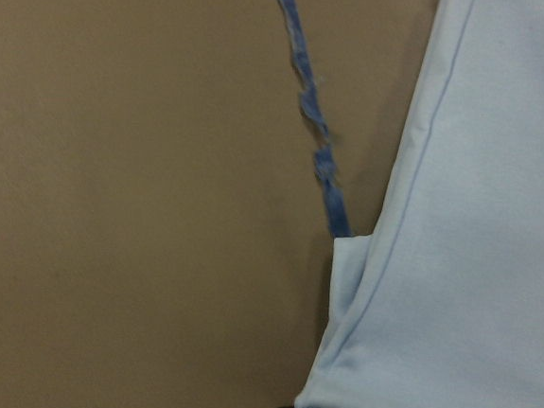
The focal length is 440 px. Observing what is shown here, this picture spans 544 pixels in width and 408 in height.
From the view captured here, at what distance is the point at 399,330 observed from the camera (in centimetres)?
19.6

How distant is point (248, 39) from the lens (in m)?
0.244

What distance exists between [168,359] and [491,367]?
14.3 cm

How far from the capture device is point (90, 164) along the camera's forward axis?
0.240 m

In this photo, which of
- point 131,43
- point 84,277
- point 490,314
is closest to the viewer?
point 490,314

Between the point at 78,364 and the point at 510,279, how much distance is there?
20.5 centimetres

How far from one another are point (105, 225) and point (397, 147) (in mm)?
155

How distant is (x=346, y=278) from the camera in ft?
0.671

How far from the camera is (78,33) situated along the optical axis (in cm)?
26.3

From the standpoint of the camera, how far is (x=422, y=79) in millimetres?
223

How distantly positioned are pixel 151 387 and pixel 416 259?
13.7 cm

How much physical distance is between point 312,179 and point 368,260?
0.157 feet

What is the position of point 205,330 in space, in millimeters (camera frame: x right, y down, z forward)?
(-31, 60, 210)

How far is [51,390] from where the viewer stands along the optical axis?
213 millimetres

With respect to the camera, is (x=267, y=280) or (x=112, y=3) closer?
(x=267, y=280)

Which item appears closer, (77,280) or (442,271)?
(442,271)

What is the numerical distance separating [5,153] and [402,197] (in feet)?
0.720

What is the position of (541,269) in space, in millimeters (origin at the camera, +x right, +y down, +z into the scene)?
(119, 29, 195)

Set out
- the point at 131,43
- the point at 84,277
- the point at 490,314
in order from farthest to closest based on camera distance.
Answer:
the point at 131,43, the point at 84,277, the point at 490,314

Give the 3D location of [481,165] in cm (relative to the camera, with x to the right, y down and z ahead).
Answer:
(9.9, -1.8, 20.9)

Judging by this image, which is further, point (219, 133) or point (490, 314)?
point (219, 133)

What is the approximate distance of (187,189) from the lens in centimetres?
22.8

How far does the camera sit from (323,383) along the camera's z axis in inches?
7.66
